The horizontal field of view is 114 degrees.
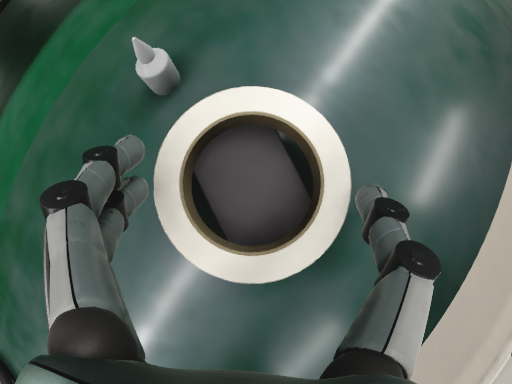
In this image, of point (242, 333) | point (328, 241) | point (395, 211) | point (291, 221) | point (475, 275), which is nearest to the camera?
point (395, 211)

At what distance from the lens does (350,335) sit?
5.7cm

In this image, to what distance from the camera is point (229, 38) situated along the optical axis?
7.63 inches

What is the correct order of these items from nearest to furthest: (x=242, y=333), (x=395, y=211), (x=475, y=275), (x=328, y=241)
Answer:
(x=395, y=211) → (x=328, y=241) → (x=242, y=333) → (x=475, y=275)

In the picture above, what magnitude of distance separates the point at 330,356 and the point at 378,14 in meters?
0.323

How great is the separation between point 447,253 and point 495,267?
1393 millimetres

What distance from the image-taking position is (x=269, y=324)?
18.4 cm

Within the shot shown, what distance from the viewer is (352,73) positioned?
192mm

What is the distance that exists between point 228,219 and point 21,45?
0.356m

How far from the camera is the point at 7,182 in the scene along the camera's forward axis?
18.9cm

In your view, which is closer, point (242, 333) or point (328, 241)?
point (328, 241)

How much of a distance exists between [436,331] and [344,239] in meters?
1.274

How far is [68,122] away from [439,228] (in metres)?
0.350

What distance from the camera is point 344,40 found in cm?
19.4

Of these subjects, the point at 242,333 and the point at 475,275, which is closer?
the point at 242,333

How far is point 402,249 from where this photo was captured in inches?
3.15

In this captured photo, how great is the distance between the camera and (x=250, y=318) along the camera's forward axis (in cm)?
18.4

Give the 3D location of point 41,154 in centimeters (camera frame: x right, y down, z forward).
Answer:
(-20.9, -3.7, 19.0)

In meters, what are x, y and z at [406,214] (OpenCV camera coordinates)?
(0.068, 0.010, 0.103)

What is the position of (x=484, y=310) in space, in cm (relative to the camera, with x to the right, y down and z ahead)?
(126.0, 65.4, 92.0)

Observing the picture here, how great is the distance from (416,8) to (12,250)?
515 mm

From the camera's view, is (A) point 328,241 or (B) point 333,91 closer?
(A) point 328,241

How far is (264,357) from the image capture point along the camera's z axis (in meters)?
0.183
